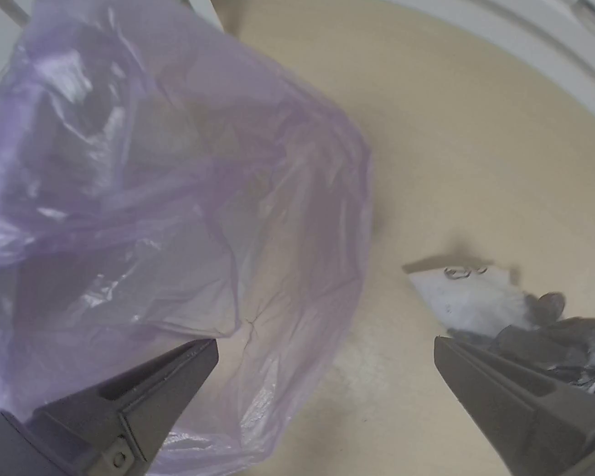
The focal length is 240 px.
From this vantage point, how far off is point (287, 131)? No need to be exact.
Approximately 28 cm
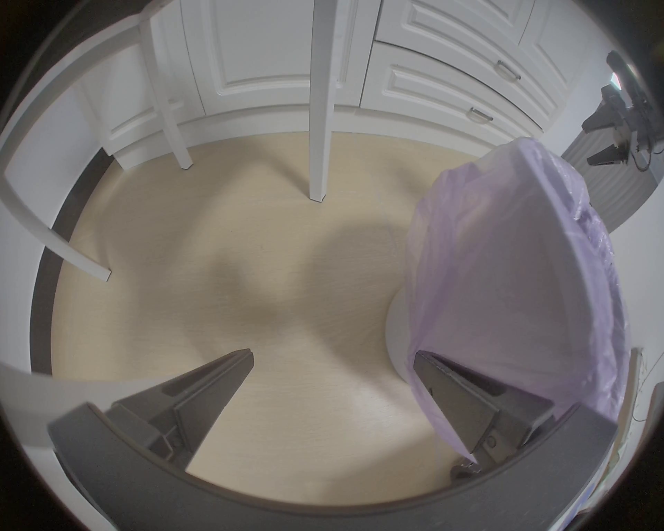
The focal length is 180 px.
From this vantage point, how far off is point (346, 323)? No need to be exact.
Approximately 25 cm
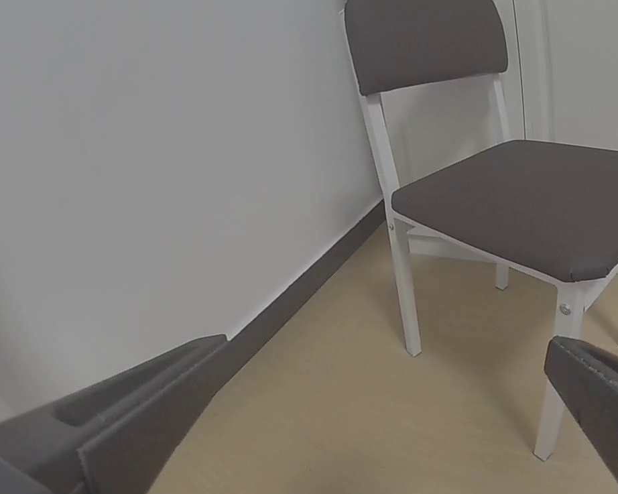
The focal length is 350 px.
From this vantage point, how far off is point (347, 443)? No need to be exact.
Approximately 66 cm
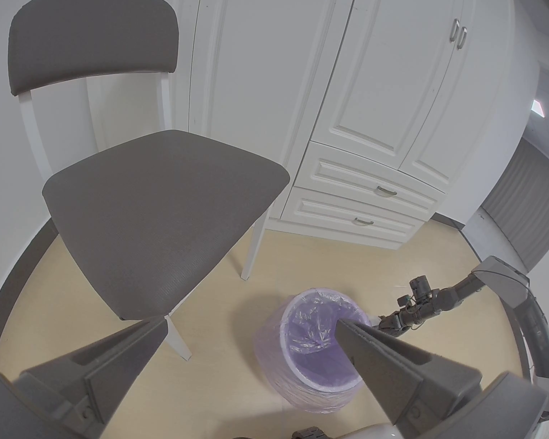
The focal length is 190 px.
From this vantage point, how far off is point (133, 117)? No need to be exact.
Approximately 47 cm
